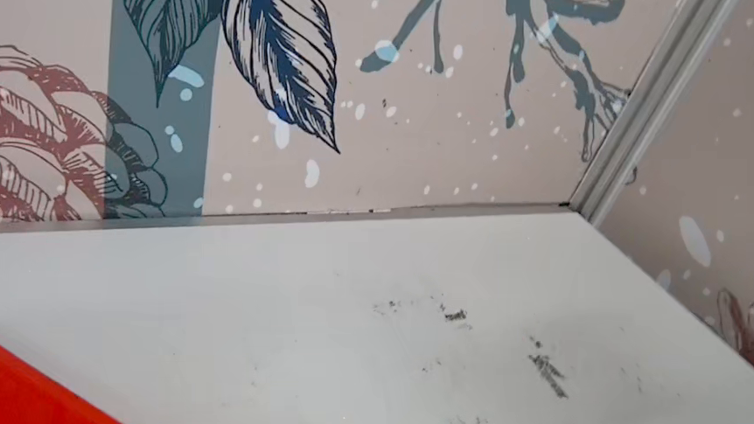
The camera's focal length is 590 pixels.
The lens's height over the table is 29.8 centimetres.
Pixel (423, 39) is 16.0 centimetres above the table.
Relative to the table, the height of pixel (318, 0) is 17.5 centimetres.
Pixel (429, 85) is 11.9 centimetres above the table.
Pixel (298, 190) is 0.0 centimetres above the table.
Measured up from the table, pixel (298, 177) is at 1.8 centimetres.
